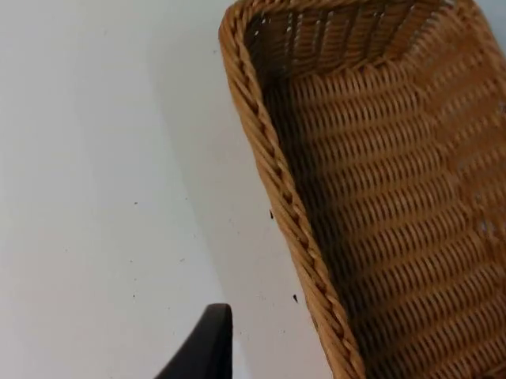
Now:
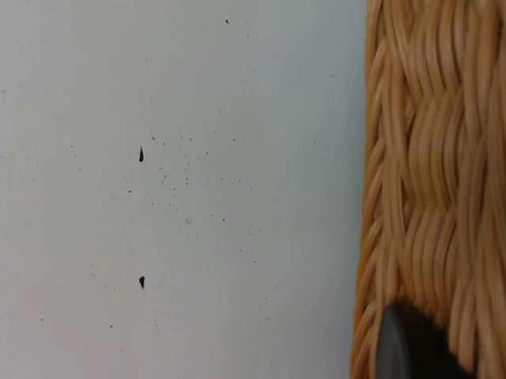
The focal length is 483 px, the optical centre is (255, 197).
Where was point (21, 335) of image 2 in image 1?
[235, 338]
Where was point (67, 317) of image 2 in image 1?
[259, 322]
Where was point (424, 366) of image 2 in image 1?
on the gripper
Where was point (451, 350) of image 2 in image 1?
on the gripper
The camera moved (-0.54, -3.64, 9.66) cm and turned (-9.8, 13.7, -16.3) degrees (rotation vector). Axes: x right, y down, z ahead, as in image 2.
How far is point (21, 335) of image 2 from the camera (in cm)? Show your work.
Same point in image 1: (235, 338)
Lens distortion: small
Corrected for the turn = (235, 338) rotated by (9.8, -13.7, 16.3) degrees = (91, 229)
Parallax in y = 229 - 335 = -106 px
Pixels from centre = 229 - 197 = 32 px
Depth = (focal length × move down - pixels from centre × move ahead) / parallax = (483 × (-3.64) - 32 × 9.66) / (-106) = (-1758.12 - 309.12) / (-106) = -2067.24 / (-106) = 19.5 cm
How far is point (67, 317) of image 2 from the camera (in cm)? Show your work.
Same point in image 1: (259, 322)
Lens distortion: small
Corrected for the turn = (259, 322) rotated by (9.8, -13.7, 16.3) degrees = (120, 220)
Parallax in y = 220 - 317 = -97 px
Pixels from centre = 220 - 197 = 23 px
Depth = (focal length × move down - pixels from centre × move ahead) / parallax = (483 × (-3.64) - 23 × 9.66) / (-97) = (-1758.12 - 222.18) / (-97) = -1980.3 / (-97) = 20.4 cm
